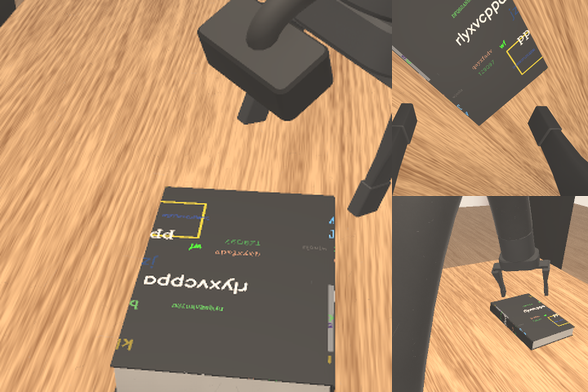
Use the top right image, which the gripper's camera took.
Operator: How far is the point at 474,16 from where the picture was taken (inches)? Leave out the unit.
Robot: 5.4
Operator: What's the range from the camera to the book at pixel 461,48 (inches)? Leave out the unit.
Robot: 5.7
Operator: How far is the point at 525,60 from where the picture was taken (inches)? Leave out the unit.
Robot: 7.2
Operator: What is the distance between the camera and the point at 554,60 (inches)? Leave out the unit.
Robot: 9.0
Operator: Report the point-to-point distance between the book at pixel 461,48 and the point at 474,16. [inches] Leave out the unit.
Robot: 1.3
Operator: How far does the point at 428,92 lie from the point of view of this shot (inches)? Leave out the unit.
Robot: 6.9
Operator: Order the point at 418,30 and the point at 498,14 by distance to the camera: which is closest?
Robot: point at 418,30
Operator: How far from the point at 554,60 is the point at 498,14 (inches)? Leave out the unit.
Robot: 4.8
